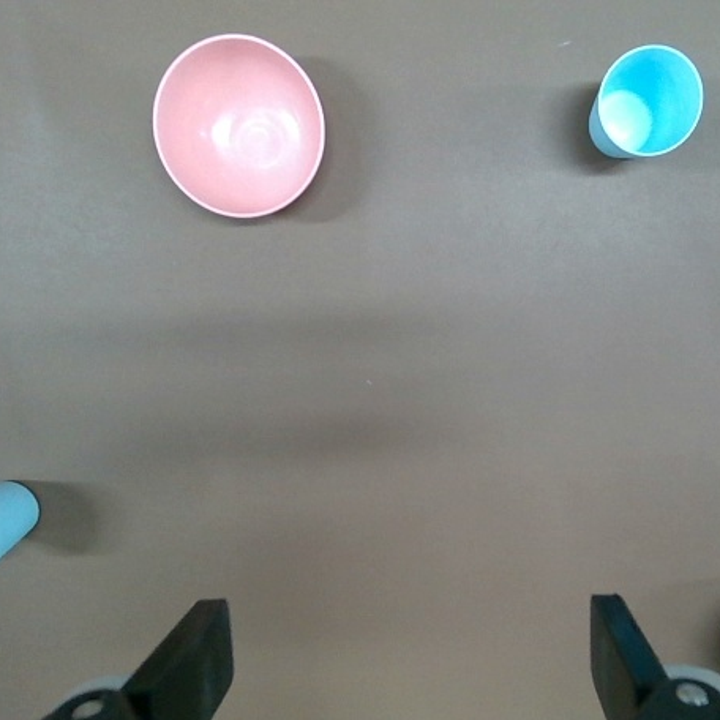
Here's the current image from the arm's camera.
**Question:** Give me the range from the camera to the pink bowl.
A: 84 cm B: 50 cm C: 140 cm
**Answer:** B: 50 cm

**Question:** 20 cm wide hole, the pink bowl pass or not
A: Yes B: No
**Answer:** A: Yes

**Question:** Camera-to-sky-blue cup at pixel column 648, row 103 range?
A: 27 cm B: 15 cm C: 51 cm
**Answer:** C: 51 cm

